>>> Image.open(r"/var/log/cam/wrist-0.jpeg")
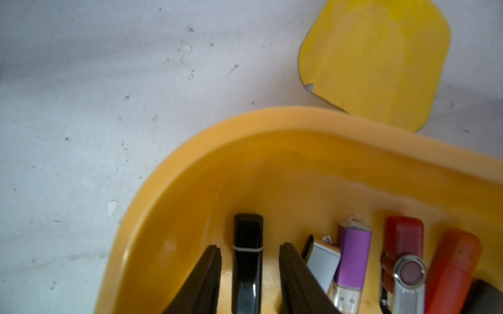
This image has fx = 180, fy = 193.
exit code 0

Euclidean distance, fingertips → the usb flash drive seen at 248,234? Approx. 1.0 centimeters.
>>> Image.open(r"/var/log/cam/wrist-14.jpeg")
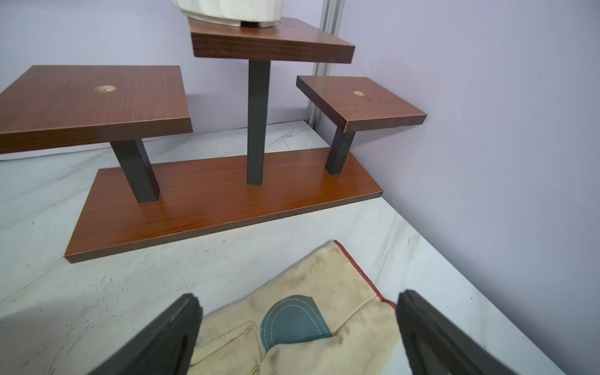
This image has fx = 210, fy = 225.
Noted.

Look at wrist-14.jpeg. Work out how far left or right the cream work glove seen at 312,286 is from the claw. Right: 1.8 centimeters.
